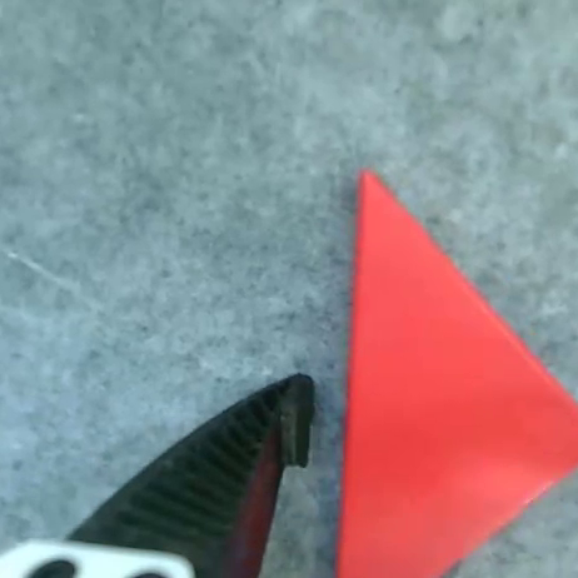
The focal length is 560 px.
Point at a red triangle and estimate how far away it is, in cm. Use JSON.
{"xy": [463, 428], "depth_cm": 10.5}
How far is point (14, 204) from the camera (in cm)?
11.7
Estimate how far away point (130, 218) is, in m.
0.116
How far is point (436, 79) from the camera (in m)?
0.110
